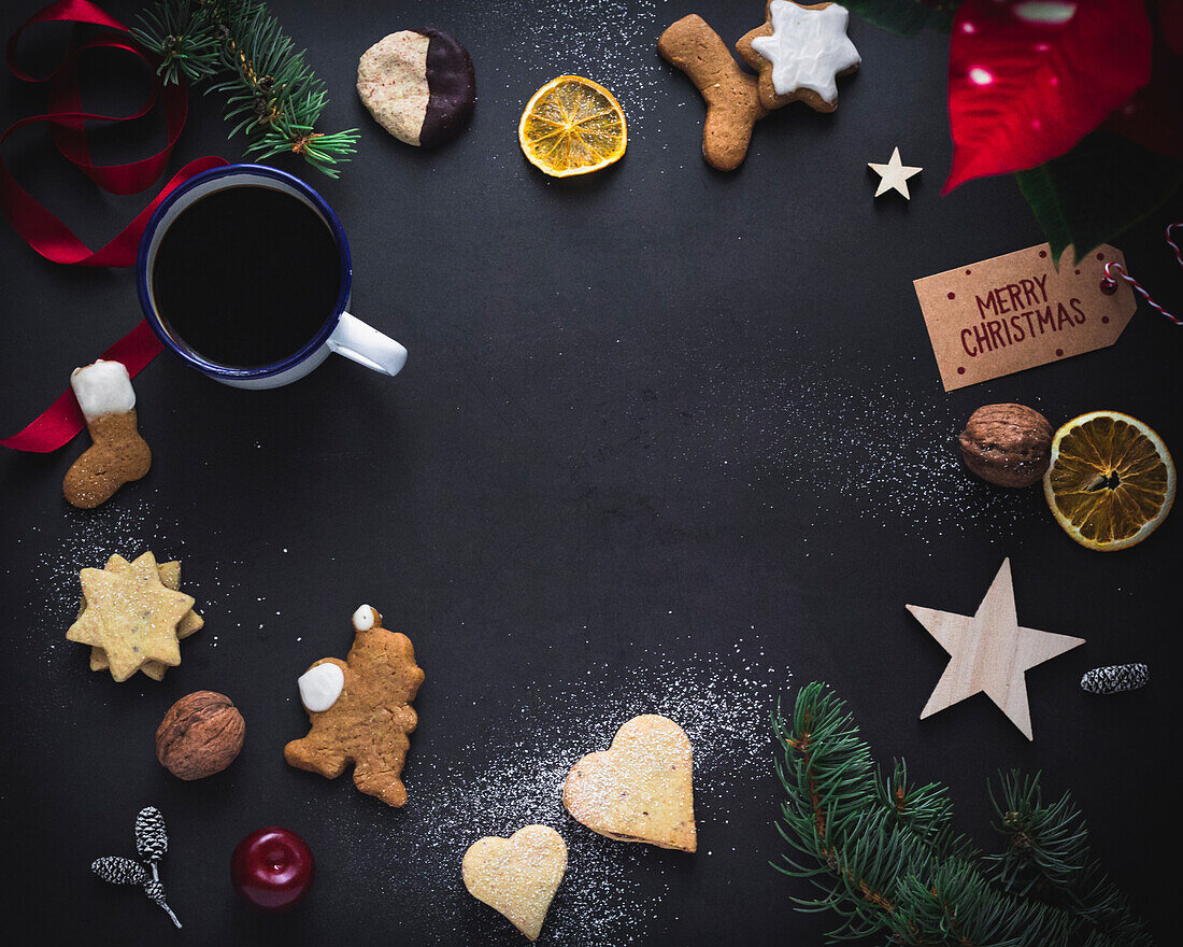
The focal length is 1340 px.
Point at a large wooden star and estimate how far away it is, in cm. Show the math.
Pixel: (991, 651)
Opposite edges: (1002, 561), (1028, 738)
Size in the image = √((1028 − 1002)² + (738 − 561)²) = 179 px
Actual size ≈ 7.7 cm
Distance = focal length × actual size / size in the image = 1340 × 7.7 / 179 = 57.6 cm
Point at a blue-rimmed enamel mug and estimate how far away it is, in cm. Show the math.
Pixel: (328, 333)
Opposite edges: (165, 200), (397, 373)
Size in the image = √((397 − 165)² + (373 − 200)²) = 289 px
Actual size ≈ 11.6 cm
Distance = focal length × actual size / size in the image = 1340 × 11.6 / 289 = 53.8 cm
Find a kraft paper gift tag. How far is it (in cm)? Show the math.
Pixel: (1020, 312)
Opposite edges: (930, 331), (1131, 288)
Size in the image = √((1131 − 930)² + (331 − 288)²) = 206 px
Actual size ≈ 9.1 cm
Distance = focal length × actual size / size in the image = 1340 × 9.1 / 206 = 59.2 cm
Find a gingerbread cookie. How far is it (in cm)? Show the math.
Pixel: (362, 709)
Opposite edges: (357, 788), (376, 612)
Size in the image = √((376 − 357)² + (788 − 612)²) = 177 px
Actual size ≈ 7.4 cm
Distance = focal length × actual size / size in the image = 1340 × 7.4 / 177 = 56.0 cm
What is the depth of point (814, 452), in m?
0.589
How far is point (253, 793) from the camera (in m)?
0.568
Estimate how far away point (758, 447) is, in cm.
58.7
